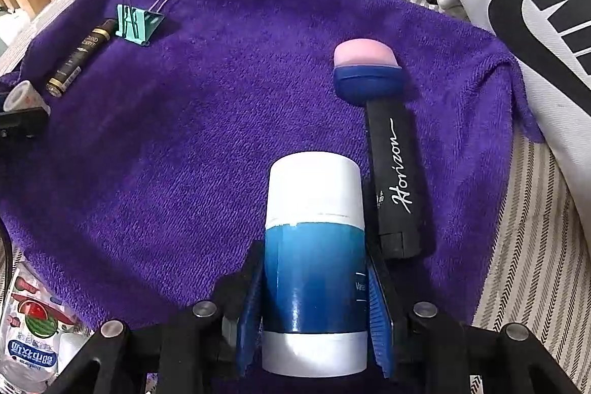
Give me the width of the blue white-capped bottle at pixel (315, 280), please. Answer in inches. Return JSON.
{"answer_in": 1.3}
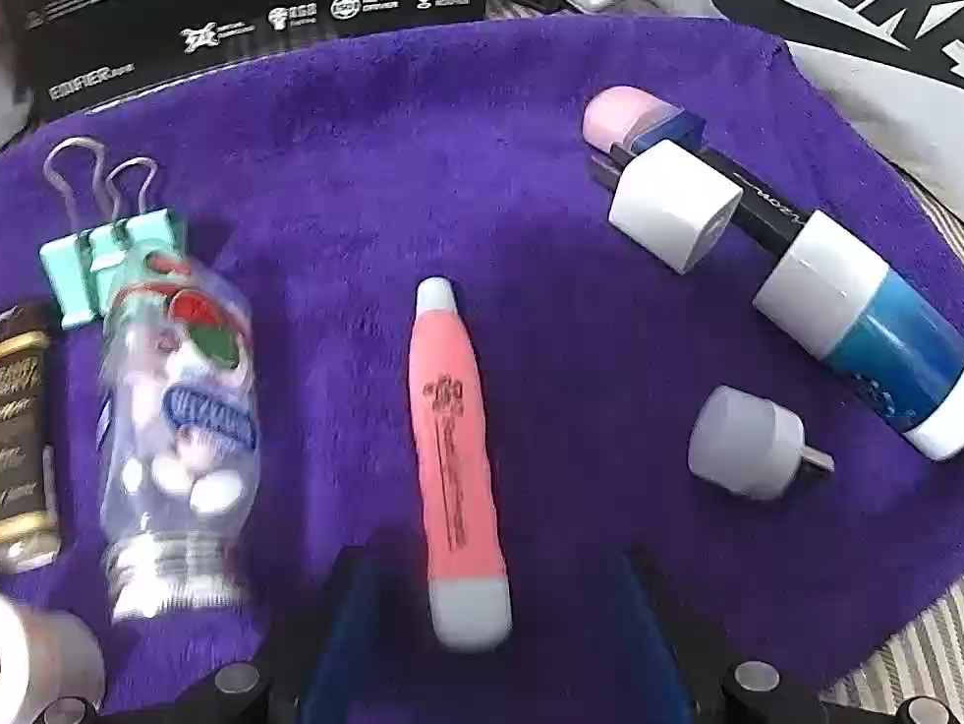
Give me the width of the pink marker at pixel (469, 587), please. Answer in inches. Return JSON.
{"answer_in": 0.6}
